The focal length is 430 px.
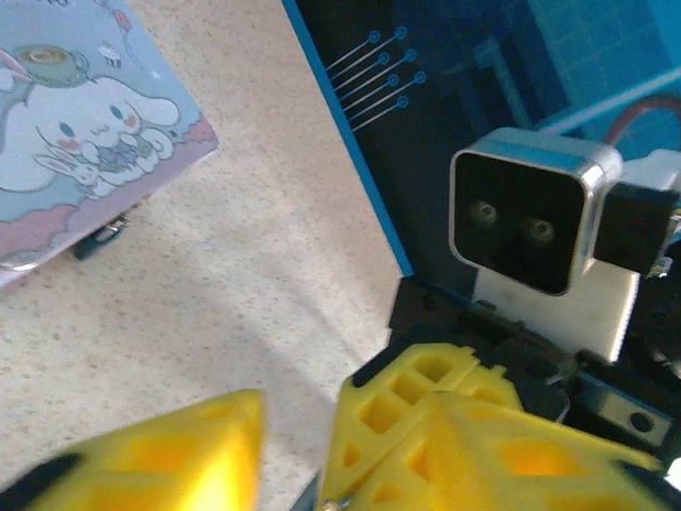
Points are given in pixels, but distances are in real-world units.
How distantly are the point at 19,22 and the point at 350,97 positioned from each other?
1.776 ft

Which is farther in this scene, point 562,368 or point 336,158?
point 336,158

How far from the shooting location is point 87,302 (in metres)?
0.27

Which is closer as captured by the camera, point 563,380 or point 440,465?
point 440,465

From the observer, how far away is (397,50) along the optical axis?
65.2 cm

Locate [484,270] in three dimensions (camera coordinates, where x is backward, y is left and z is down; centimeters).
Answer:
(-16.3, -5.5, 0.6)

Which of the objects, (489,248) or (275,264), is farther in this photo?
(275,264)

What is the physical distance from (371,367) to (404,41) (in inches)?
24.84

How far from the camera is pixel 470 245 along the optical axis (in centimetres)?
15.0

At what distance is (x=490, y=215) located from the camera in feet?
0.45

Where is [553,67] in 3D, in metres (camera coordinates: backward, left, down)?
(-0.566, -0.285, -0.250)

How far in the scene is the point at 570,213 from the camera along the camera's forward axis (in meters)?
0.12

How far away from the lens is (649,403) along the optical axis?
5.13 inches

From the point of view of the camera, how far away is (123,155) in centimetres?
23.4

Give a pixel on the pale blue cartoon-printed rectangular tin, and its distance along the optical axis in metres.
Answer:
(76, 123), 0.218 metres

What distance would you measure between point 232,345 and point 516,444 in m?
0.30

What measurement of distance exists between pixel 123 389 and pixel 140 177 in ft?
0.43

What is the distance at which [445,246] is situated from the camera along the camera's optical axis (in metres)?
0.69
